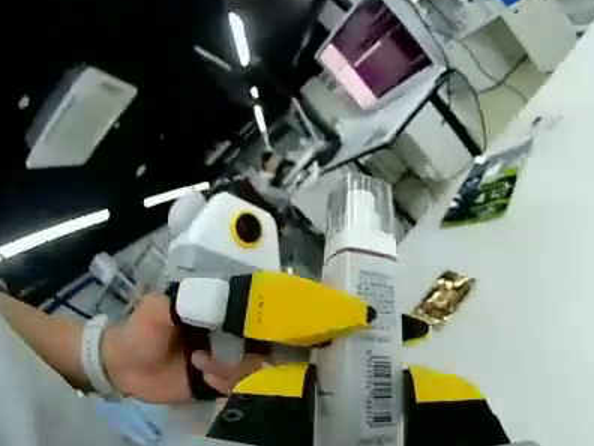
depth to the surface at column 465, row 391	75 mm
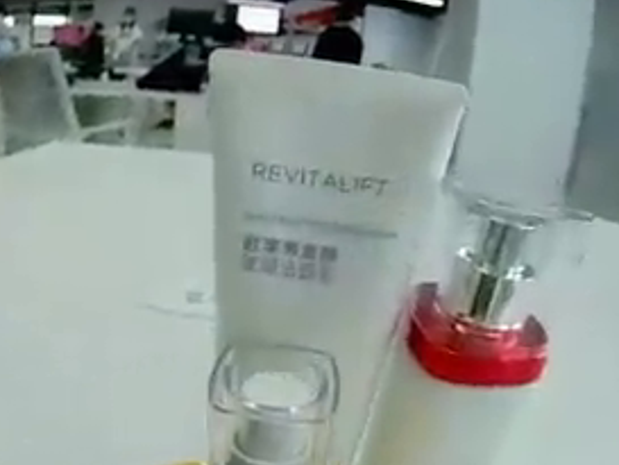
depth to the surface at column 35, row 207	520 mm
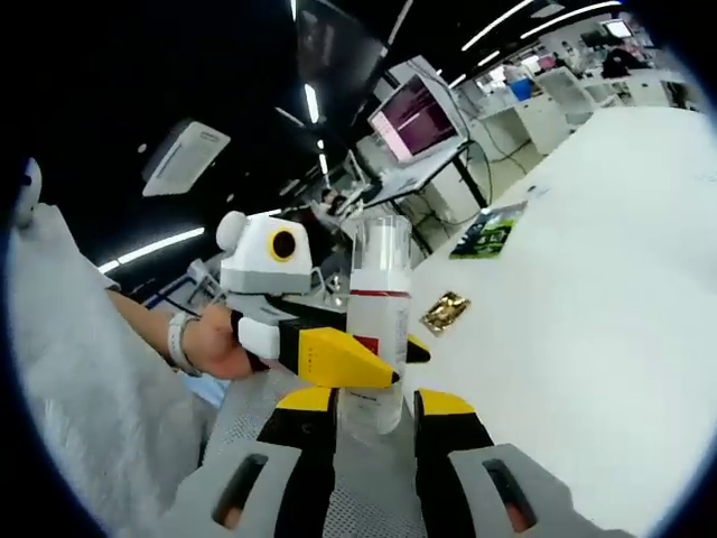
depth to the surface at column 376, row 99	4051 mm
